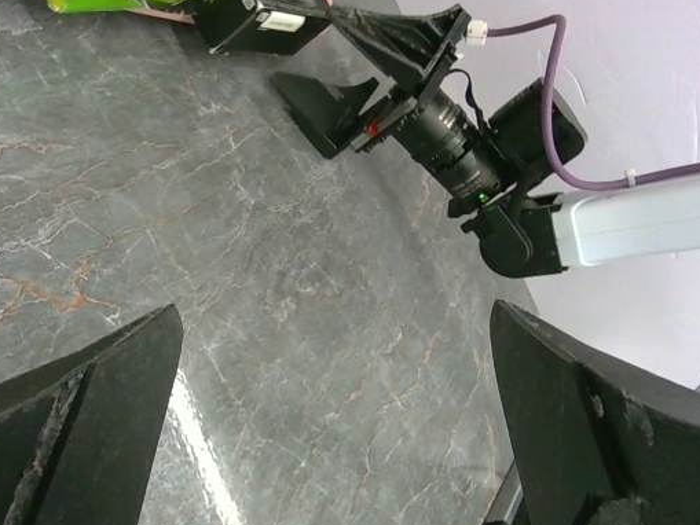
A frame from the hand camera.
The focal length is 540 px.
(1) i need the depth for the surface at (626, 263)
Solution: 73.3cm
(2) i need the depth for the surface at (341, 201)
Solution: 47.9cm
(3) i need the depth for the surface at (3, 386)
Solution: 9.0cm
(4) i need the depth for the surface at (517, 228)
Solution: 44.7cm
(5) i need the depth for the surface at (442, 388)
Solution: 50.3cm
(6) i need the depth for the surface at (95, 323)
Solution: 26.8cm
